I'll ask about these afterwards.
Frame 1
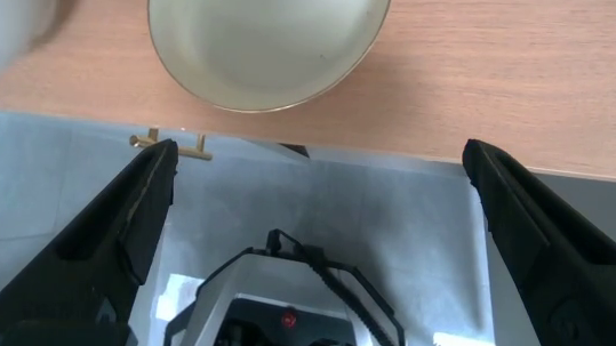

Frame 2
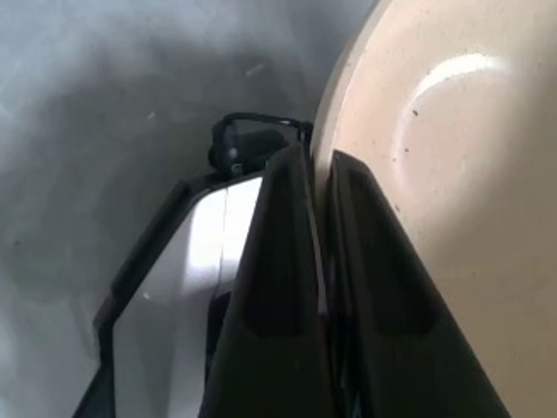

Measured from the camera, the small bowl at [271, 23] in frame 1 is 0.230 m away.
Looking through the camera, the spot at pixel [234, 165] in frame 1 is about 1.028 m away.
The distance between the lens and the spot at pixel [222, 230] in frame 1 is 1.032 m.
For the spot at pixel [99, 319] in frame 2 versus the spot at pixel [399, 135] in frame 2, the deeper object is the spot at pixel [99, 319] in frame 2.
